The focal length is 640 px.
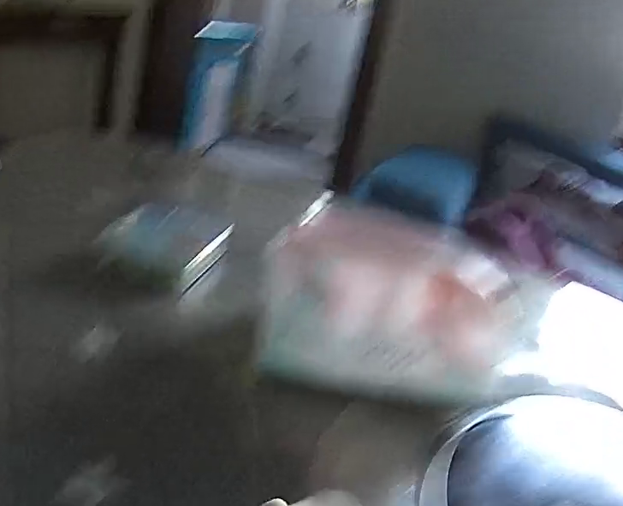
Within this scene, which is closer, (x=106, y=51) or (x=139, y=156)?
(x=139, y=156)

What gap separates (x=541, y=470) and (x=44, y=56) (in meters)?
2.509

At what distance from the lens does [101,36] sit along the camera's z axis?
7.324 feet

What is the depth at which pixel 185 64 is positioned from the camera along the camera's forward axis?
7.903 ft

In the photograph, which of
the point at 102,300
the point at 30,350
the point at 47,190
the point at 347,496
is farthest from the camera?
the point at 47,190

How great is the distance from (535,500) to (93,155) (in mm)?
509

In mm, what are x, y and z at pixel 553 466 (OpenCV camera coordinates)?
(124, 102, 291)

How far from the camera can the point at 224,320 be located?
0.345 m

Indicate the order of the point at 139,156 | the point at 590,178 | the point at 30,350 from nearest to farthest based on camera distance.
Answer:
1. the point at 30,350
2. the point at 139,156
3. the point at 590,178

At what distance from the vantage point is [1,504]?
0.617ft

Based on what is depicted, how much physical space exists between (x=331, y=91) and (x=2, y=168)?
12.847 feet

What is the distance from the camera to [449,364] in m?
0.295

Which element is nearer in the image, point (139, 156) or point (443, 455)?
point (443, 455)

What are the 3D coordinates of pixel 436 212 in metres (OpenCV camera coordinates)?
(0.252, -0.087, 1.274)

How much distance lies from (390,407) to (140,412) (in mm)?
123

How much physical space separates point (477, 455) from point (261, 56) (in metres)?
4.327

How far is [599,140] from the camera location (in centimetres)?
186.8

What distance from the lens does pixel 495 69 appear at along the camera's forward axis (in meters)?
1.915

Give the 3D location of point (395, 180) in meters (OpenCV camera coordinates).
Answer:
(0.174, -0.155, 1.315)

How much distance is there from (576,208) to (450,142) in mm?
486

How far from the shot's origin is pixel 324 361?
11.61 inches

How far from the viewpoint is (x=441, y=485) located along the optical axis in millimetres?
258

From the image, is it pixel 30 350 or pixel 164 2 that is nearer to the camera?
pixel 30 350
